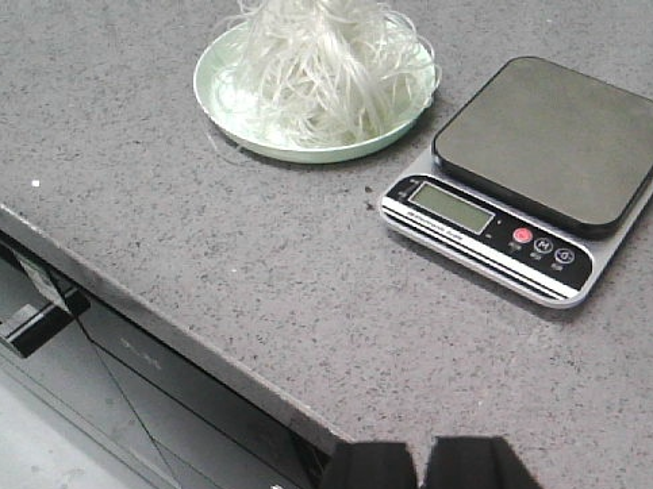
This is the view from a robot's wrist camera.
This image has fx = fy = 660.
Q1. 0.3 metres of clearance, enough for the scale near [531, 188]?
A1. yes

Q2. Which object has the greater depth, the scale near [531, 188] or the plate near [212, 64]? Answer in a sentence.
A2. Looking at the scale near [531, 188] and the plate near [212, 64], the one further back is the plate.

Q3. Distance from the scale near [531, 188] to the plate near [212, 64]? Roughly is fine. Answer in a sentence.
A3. distance from the plate near [212, 64] to the scale near [531, 188] is roughly 11 inches

